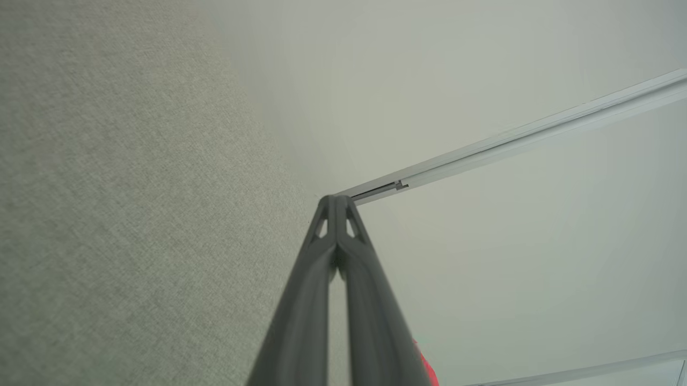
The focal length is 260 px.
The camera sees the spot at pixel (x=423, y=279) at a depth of 89.3 cm.
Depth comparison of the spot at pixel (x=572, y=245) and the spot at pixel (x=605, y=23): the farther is the spot at pixel (x=572, y=245).
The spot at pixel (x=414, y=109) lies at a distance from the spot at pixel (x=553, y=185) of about 40.2 cm.
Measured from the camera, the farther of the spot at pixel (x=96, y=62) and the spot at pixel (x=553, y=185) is the spot at pixel (x=553, y=185).
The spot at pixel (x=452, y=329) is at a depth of 96.9 cm.
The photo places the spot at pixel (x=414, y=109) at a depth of 64.5 cm.
